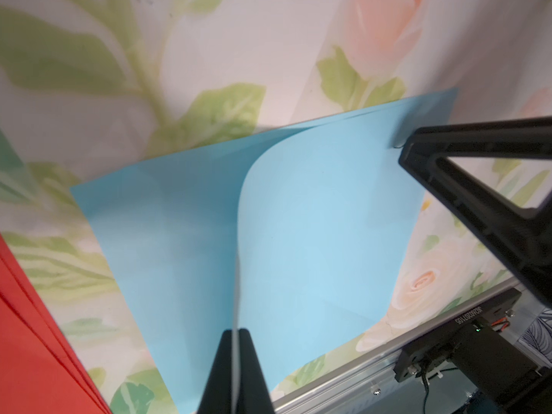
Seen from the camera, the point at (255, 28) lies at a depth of 3.4 inches.
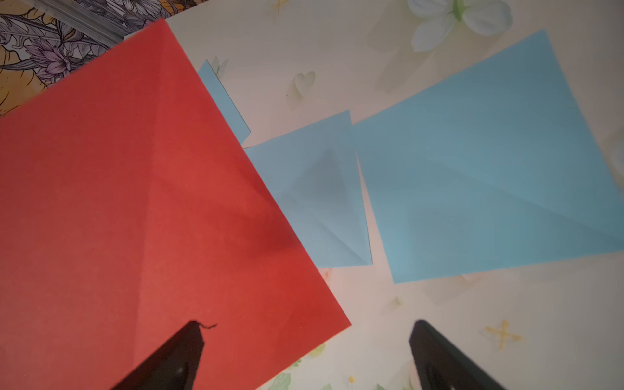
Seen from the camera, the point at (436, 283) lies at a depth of 9.5 inches.
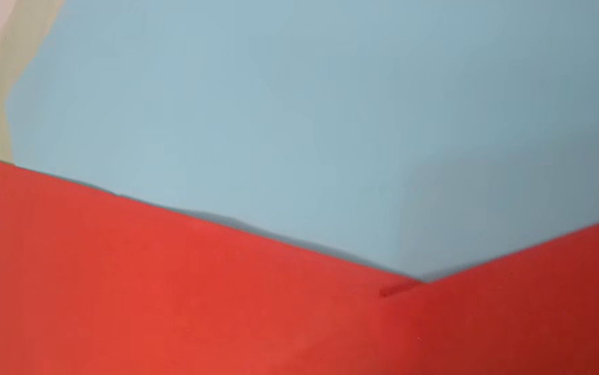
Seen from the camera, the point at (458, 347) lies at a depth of 3.1 inches.
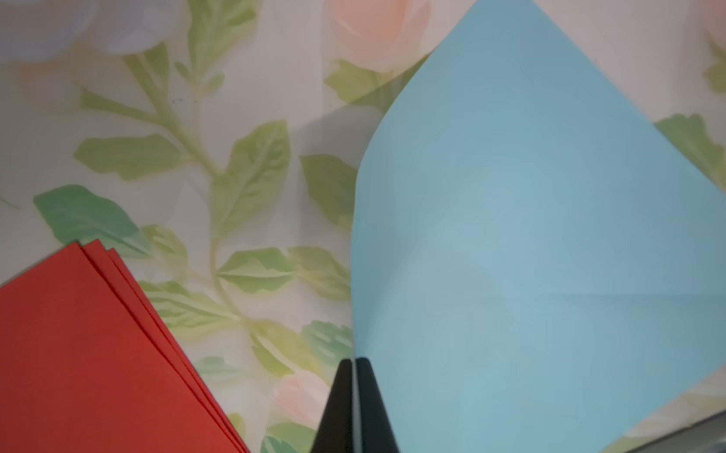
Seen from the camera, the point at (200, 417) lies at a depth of 6.6 inches.
